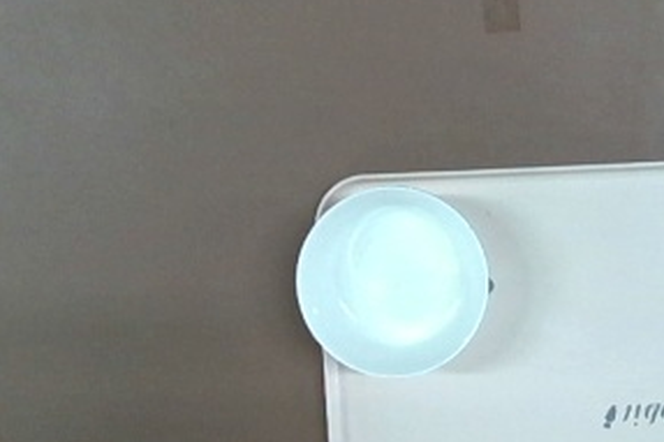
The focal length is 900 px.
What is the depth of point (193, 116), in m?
0.60
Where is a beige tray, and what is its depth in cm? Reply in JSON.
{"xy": [628, 343], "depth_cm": 60.9}
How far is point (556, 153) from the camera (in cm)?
60.1
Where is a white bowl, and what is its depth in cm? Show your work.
Position in the image: (394, 281)
Endpoints: (297, 281), (489, 281)
Apparent span = 489 - 297 = 192 px
Physical span ≈ 12.1 cm
Distance = focal length × physical span / apparent span = 900 × 12.1 / 192 = 56.7 cm
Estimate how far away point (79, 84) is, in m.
0.60
